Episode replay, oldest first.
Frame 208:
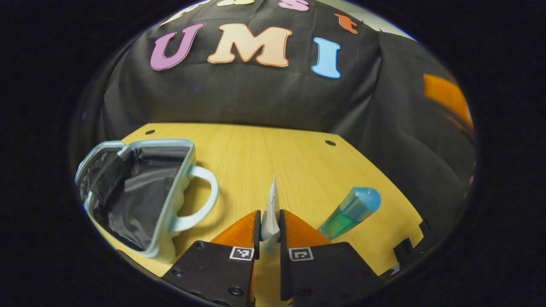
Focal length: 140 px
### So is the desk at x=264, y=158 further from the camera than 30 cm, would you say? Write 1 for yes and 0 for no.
1

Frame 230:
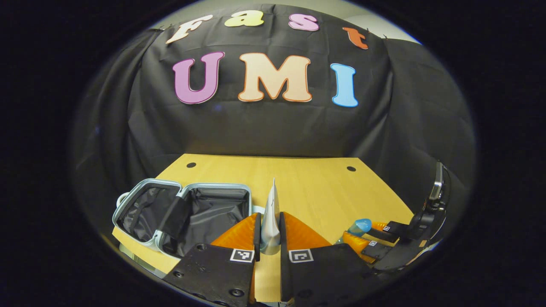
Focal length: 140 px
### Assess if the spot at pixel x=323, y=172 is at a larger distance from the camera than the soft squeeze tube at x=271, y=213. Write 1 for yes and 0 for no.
1

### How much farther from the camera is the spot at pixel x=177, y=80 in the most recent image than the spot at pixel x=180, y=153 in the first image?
19.6 cm

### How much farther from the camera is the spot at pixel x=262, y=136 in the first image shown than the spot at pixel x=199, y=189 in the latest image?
14.1 cm

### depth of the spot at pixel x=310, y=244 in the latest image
7.3 cm

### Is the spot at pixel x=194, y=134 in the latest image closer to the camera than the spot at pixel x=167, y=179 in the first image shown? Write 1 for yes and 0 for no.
0

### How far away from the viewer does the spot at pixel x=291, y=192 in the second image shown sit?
47.2 cm

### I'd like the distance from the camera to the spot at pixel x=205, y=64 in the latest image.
43.7 cm

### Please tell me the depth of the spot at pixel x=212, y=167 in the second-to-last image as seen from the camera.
31.3 cm

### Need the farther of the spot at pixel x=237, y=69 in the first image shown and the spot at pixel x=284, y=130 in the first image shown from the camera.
the spot at pixel x=284, y=130 in the first image shown

